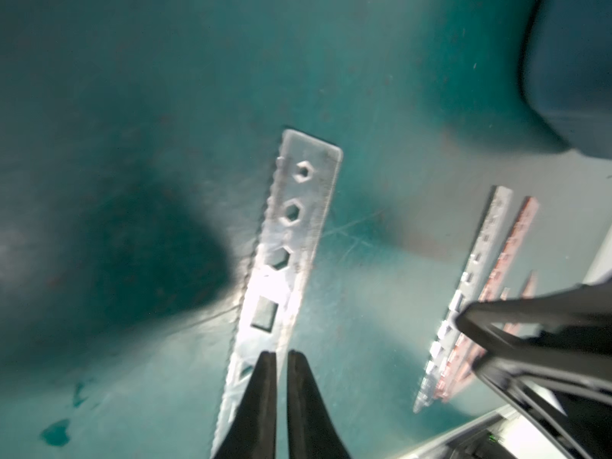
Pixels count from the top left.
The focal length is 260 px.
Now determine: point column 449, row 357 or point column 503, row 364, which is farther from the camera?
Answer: point column 449, row 357
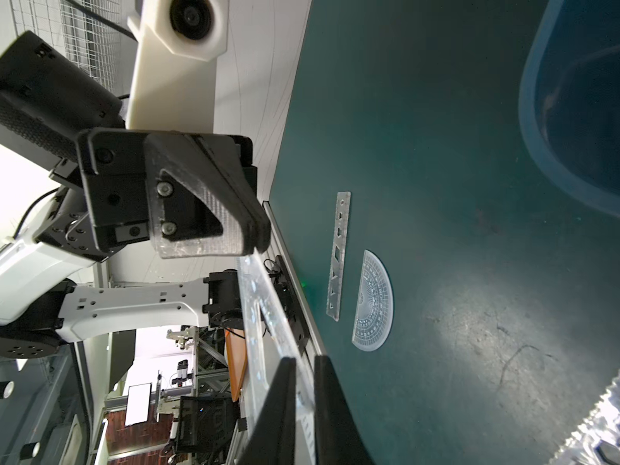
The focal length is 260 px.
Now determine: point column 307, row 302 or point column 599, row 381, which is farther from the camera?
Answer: point column 307, row 302
